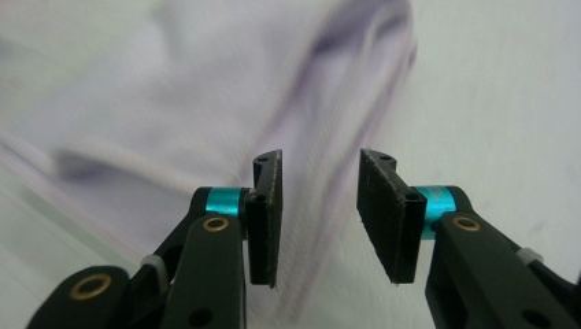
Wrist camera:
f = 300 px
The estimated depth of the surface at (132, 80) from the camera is 24.5 cm.
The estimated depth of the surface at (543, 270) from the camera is 6.0 cm.
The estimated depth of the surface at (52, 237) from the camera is 16.8 cm.
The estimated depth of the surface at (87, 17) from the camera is 31.6 cm.
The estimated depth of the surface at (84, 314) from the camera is 4.7 cm.
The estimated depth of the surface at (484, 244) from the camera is 6.1 cm.
